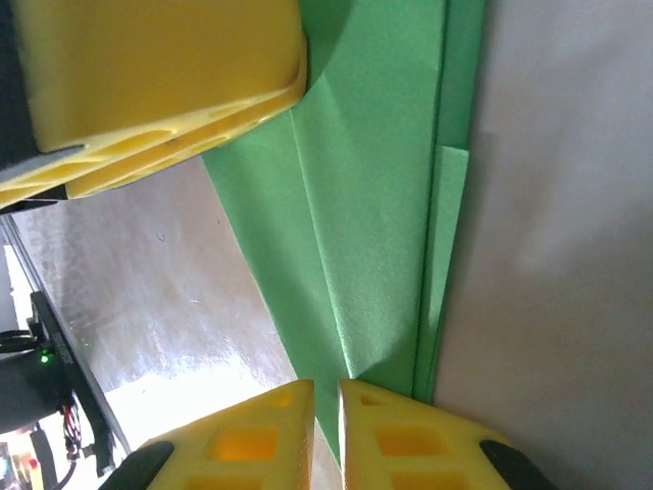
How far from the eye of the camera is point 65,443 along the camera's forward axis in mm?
373

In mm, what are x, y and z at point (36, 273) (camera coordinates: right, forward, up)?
(-303, 414, -25)

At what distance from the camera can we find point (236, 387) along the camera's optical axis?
138 mm

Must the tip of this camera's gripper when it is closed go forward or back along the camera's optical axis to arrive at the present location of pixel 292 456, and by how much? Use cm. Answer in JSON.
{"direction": "back", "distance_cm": 3.4}

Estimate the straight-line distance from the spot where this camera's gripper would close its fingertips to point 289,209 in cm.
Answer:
4.6

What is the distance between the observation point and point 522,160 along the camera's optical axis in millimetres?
59

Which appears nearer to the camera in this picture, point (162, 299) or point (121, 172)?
point (121, 172)

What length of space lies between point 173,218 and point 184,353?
57mm

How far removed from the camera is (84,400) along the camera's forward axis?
1.082 ft

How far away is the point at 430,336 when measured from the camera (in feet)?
0.246

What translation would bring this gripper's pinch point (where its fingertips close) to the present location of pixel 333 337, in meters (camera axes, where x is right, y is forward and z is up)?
(0.001, 0.001, 0.015)

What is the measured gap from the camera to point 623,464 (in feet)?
0.186

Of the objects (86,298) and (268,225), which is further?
(86,298)

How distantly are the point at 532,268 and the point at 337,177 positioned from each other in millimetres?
40

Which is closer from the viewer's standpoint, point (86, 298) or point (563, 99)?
point (563, 99)

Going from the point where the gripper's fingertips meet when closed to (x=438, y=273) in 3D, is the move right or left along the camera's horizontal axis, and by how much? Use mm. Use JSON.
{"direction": "right", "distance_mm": 19}

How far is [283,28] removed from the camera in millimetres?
60

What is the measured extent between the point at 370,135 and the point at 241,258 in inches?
2.41

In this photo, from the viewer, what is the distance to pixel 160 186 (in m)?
0.151

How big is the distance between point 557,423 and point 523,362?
1.0cm

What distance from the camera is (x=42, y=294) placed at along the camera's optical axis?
0.410 metres

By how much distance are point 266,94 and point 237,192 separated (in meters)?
0.052

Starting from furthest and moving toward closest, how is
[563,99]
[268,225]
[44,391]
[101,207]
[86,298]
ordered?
1. [44,391]
2. [86,298]
3. [101,207]
4. [268,225]
5. [563,99]

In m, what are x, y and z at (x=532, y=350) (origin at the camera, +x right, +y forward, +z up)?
(0.032, 0.063, -0.016)

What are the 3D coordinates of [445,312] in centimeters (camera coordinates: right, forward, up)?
(2.2, 7.3, -1.2)

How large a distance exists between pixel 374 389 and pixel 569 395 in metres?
0.036

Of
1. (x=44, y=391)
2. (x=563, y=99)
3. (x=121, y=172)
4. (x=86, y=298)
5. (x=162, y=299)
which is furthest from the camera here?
(x=44, y=391)
